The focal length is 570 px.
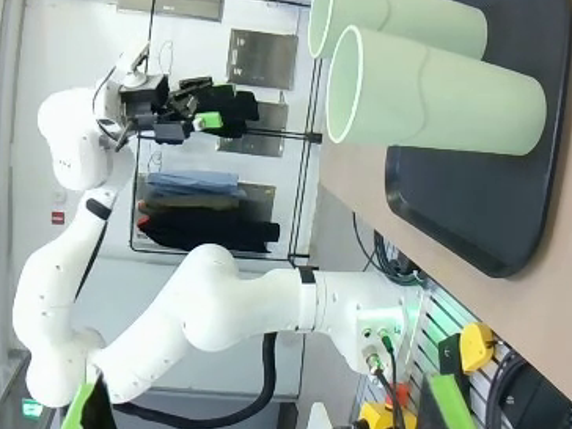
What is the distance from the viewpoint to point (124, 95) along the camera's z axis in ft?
2.78

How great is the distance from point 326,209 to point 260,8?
1.60 metres

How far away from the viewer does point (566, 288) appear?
0.37 m

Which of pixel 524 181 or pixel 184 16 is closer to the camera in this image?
pixel 524 181

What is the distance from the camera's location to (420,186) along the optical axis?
0.63 metres

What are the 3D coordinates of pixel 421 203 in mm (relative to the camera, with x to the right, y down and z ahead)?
(153, -13, 630)

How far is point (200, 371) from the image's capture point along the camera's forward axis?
448.8 cm

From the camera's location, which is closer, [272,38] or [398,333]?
[398,333]

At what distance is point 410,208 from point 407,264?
0.30 meters

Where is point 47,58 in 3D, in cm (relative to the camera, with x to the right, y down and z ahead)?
(-180.7, -120.2, 399.1)

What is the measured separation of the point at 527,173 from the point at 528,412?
0.31 meters

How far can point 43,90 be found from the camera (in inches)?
158.14

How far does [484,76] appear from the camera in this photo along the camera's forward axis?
0.40 metres

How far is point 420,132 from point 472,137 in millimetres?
43

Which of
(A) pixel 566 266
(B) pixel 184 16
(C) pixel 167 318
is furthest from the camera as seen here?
(B) pixel 184 16

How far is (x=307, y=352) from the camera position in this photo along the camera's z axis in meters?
4.53

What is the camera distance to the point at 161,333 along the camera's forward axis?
0.89 m

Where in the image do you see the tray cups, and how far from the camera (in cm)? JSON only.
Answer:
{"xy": [425, 106], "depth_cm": 38.4}
